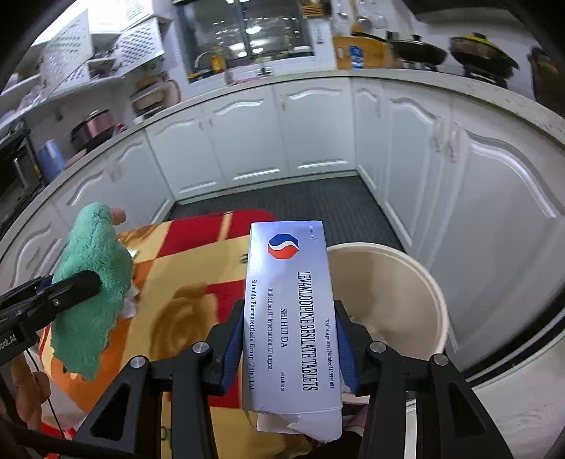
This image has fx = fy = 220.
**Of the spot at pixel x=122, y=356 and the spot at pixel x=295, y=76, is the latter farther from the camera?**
Yes

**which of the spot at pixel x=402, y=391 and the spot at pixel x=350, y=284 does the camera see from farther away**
The spot at pixel x=350, y=284

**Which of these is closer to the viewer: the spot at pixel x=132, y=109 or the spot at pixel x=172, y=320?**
The spot at pixel x=172, y=320

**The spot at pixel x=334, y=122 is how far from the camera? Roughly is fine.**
1156 mm

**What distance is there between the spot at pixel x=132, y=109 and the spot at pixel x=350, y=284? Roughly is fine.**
2063 mm

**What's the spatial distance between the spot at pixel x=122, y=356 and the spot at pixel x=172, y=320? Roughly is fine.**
98 mm

